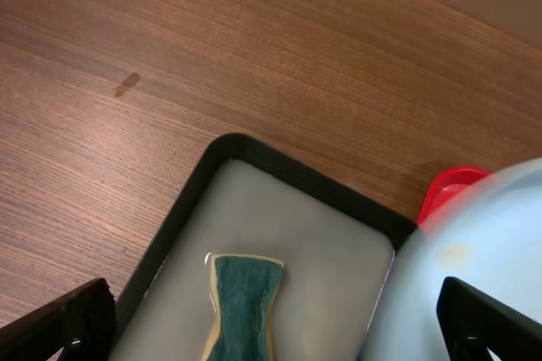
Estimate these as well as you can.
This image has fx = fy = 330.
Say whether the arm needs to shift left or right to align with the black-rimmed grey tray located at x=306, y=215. Right
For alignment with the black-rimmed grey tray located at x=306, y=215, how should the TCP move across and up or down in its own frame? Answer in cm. 2.6 cm to the right, then 7.7 cm down
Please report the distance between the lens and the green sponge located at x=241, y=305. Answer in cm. 22.9 cm
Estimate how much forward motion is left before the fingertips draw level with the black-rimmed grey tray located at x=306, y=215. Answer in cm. 16.9 cm
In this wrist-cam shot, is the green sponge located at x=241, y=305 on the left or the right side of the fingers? Left
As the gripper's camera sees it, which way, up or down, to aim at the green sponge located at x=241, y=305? Down
